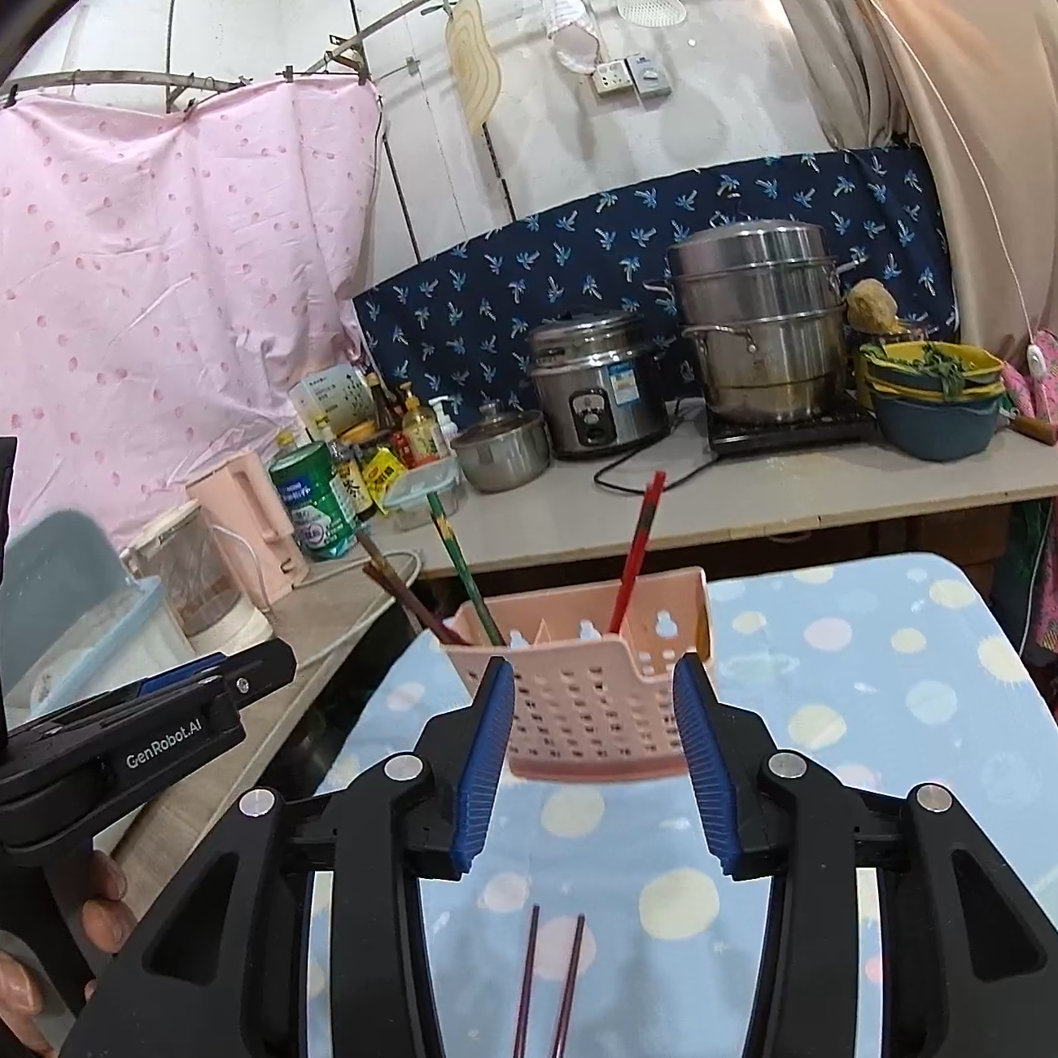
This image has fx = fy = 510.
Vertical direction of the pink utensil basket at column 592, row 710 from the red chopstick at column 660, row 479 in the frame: down
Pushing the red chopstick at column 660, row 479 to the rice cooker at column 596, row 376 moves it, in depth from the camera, farther
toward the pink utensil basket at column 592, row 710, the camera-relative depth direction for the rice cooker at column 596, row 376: closer
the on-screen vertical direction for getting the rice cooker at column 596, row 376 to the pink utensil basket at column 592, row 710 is down
